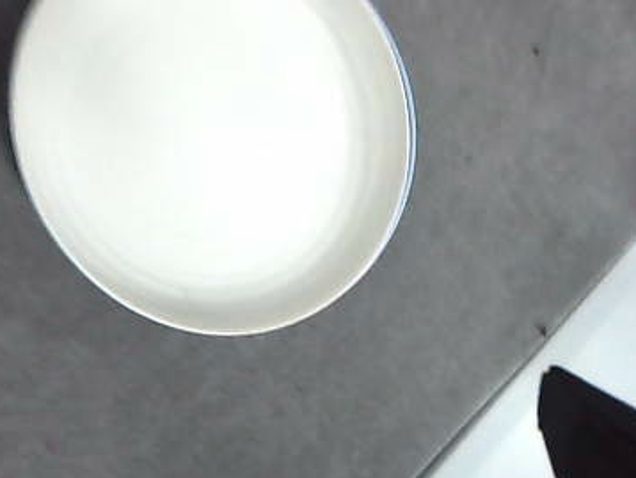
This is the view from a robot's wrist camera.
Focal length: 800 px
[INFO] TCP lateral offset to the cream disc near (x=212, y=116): Left by 1.7 centimeters.
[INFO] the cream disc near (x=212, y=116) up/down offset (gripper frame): Down by 3.1 centimeters.
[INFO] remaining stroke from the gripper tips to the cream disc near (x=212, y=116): 28.9 centimeters.
